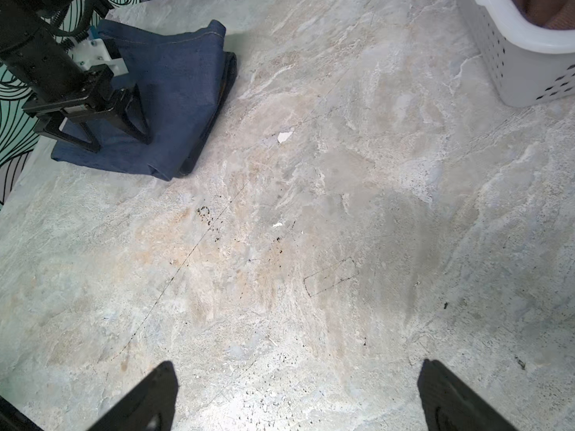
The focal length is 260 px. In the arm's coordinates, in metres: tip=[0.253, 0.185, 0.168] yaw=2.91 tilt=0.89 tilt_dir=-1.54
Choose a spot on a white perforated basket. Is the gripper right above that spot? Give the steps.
White perforated basket: at (544, 64)
Where the gripper would land: (346, 355)
Error right in the image ≈ 0.167 m
Error up in the image ≈ 0.190 m
Image right, in the arm's axes = (cos(yaw), sin(yaw)) = (cos(2.91), sin(2.91)) = (-0.973, 0.230)
Image up, in the arm's axes = (-sin(yaw), cos(yaw)) = (-0.230, -0.973)
Move = error right * image right + error up * image up = 0.167 * (-0.973, 0.230) + 0.190 * (-0.230, -0.973) = (-0.206, -0.146) m
Goal = tip + move = (0.253, 0.185) + (-0.206, -0.146) = (0.047, 0.039) m
Length of the move = sqrt((-0.206)^2 + (-0.146)^2) = 0.252 m
Lined up (within 0.02 m)? 0.252 >= 0.02, so no
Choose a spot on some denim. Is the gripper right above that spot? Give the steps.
Denim: at (183, 71)
Where the gripper would land: (346, 355)
Error right in the image ≈ -0.206 m
Error up in the image ≈ 0.348 m
Image right, in the arm's axes = (cos(yaw), sin(yaw)) = (cos(2.91), sin(2.91)) = (-0.973, 0.230)
Image up, in the arm's axes = (-sin(yaw), cos(yaw)) = (-0.230, -0.973)
Move = error right * image right + error up * image up = -0.206 * (-0.973, 0.230) + 0.348 * (-0.230, -0.973) = (0.120, -0.386) m
Goal = tip + move = (0.253, 0.185) + (0.120, -0.386) = (0.373, -0.201) m
Length of the move = sqrt(0.120^2 + (-0.386)^2) = 0.404 m
Lined up (within 0.02 m)? 0.404 >= 0.02, so no
